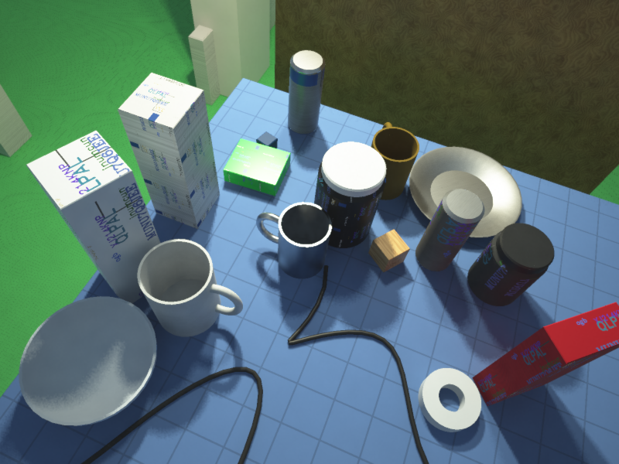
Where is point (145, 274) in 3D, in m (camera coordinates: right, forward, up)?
(-0.192, 0.536, -0.050)

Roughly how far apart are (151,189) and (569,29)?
2.284 ft

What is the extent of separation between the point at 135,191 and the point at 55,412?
0.26 meters

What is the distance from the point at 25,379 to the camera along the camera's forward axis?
0.50 meters

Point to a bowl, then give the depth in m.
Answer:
(88, 361), 0.558 m

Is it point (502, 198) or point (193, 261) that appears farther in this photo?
point (502, 198)

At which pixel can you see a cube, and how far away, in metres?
(388,250), 0.634 metres

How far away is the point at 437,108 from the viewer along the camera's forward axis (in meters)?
0.95

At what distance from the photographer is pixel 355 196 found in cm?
56.7

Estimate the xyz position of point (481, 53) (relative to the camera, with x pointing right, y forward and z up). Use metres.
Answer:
(0.309, 0.823, 0.320)

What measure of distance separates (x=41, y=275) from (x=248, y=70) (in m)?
1.12

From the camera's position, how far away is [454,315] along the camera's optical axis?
630 mm

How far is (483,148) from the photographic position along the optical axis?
0.98 meters

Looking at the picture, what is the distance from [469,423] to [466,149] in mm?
440

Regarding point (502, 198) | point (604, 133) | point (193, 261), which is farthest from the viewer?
point (604, 133)

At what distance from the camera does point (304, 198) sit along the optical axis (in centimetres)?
71.8

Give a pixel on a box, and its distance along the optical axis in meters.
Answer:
[100,208], 0.446 meters

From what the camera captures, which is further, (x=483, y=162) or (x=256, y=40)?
(x=256, y=40)

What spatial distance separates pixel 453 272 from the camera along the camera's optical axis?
2.184 ft

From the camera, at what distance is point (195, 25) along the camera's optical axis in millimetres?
1779
